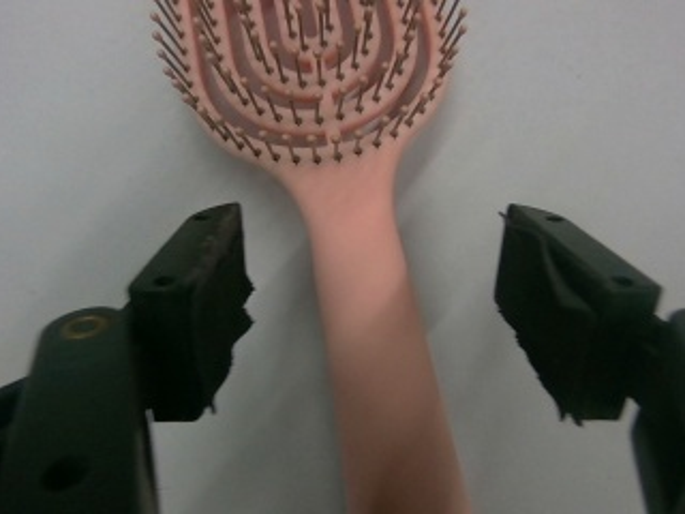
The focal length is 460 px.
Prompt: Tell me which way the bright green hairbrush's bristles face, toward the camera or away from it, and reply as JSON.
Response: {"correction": "The hairbrush is pink, not bright green.", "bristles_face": "toward the camera"}

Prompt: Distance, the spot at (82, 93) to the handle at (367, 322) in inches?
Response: 4.2 in.

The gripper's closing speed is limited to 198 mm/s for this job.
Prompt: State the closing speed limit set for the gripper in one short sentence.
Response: The gripper's closing speed limit is 198 mm/s.

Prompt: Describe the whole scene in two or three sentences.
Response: A pink hairbrush with a vented head and many thin bristles lies on a plain, pale grey surface. Two dark gripper jaws with ragged inner pads are open on either side of its handle.

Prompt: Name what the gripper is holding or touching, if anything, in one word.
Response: Nothing

